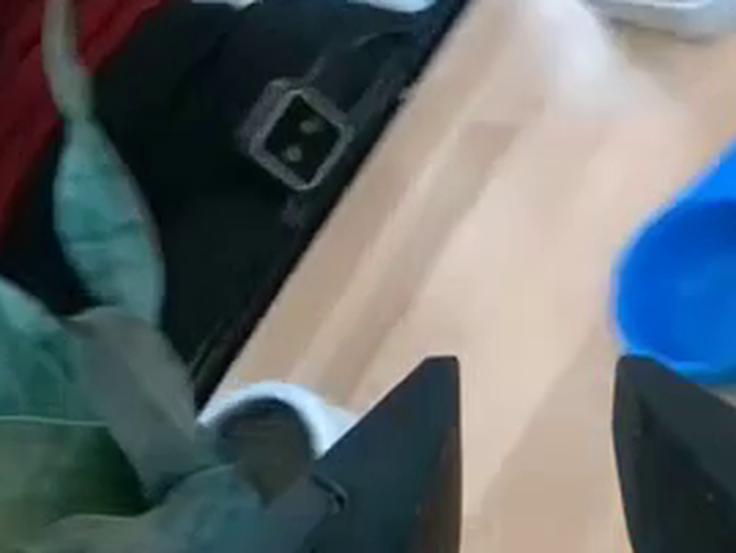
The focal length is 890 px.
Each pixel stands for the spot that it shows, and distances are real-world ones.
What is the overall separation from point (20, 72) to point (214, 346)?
13.76 inches

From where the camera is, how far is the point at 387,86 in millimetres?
511

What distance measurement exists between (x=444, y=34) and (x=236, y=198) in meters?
0.194

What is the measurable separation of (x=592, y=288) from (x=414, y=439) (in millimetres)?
290

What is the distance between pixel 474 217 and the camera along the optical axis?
1.381 feet

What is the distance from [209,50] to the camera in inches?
30.03

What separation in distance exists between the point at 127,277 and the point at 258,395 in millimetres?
93

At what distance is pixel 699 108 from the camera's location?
36.1cm

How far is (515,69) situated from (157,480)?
0.931 feet

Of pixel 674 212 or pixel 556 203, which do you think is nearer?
pixel 674 212

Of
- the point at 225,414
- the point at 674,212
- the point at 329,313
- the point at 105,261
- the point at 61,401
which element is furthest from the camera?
the point at 329,313

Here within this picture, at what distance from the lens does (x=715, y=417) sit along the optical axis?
8.4cm

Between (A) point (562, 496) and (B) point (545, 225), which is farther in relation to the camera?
(B) point (545, 225)

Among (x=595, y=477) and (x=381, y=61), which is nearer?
(x=595, y=477)

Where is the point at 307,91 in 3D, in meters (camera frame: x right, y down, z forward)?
(-0.031, -0.098, 0.476)

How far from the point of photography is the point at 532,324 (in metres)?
0.369

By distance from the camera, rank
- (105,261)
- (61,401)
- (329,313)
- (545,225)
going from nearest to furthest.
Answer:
(61,401)
(105,261)
(545,225)
(329,313)

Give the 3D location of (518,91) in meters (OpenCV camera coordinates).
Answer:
(0.077, -0.093, 0.442)

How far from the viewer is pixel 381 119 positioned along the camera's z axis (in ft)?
1.655

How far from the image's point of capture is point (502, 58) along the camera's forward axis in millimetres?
462

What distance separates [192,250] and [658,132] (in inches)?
13.99

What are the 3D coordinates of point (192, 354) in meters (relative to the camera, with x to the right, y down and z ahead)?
(-0.098, 0.044, 0.518)

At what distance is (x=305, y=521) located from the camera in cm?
6.6
